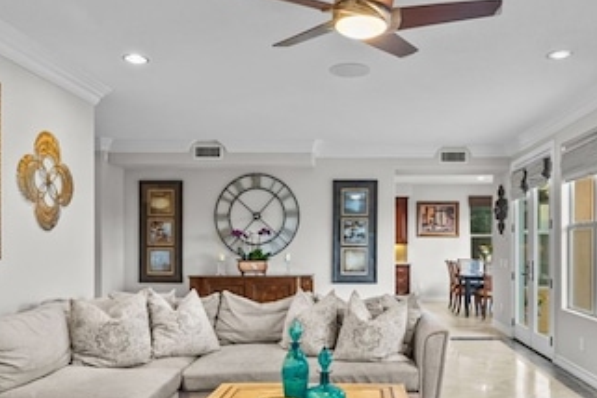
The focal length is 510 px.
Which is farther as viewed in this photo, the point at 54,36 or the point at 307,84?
the point at 307,84

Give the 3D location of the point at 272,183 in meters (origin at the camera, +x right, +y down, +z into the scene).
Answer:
(-0.33, -0.19, 7.04)

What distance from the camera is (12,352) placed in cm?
286

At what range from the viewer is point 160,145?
6.83 m

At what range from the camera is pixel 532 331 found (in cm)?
572

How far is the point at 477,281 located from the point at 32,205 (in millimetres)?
7094

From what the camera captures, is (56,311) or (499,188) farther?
(499,188)

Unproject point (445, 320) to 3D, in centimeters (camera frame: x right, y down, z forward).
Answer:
(240, 199, 804)

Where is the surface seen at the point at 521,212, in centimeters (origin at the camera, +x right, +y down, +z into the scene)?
(281, 19, 624)

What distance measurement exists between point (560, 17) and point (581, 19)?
135 millimetres

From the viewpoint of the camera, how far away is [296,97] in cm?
469

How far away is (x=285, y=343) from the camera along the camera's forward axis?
368cm

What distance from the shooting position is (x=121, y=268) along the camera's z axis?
23.5 ft

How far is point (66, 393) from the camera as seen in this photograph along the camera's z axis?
2.75 m

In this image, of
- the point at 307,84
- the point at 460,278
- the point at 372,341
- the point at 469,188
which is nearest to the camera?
the point at 372,341

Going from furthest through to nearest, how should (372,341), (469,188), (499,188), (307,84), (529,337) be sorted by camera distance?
(469,188) > (499,188) > (529,337) > (307,84) > (372,341)

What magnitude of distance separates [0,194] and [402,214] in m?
8.42

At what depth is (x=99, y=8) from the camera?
9.91ft

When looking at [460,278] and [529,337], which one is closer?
[529,337]

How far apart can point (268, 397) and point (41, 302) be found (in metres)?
2.05

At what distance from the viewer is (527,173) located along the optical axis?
232 inches

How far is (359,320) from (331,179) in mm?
3695

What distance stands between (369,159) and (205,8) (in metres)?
4.22
